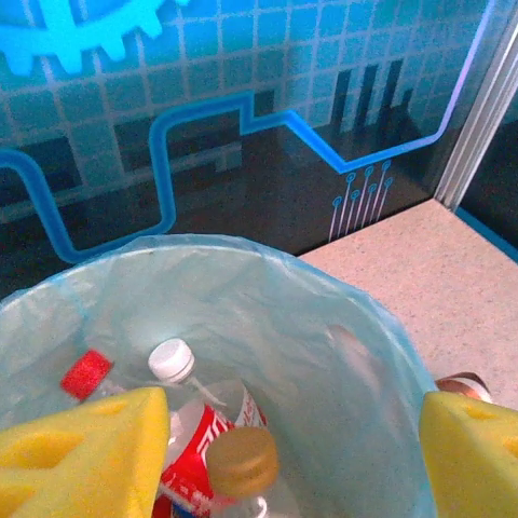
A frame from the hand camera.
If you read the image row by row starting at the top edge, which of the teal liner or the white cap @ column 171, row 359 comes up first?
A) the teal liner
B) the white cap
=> A) the teal liner
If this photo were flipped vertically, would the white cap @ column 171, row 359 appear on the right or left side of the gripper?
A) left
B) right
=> A) left
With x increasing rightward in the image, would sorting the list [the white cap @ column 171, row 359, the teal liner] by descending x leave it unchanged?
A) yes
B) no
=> B) no
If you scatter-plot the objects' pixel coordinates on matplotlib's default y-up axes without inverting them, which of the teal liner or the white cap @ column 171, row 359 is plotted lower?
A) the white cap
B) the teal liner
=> B) the teal liner
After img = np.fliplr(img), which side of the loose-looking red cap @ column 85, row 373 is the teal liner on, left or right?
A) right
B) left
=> B) left
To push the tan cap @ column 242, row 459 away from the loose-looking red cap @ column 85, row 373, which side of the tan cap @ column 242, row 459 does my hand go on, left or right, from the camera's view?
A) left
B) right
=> A) left
